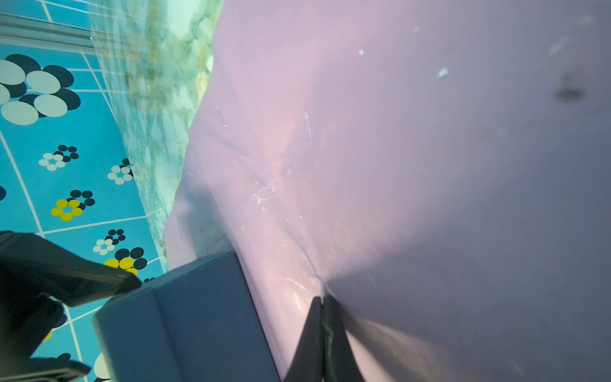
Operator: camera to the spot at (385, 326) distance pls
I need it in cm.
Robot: 7.7 cm
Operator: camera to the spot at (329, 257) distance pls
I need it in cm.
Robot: 8.9 cm
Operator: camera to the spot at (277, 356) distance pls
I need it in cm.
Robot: 14.9 cm
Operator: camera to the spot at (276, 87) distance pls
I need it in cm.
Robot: 8.5 cm
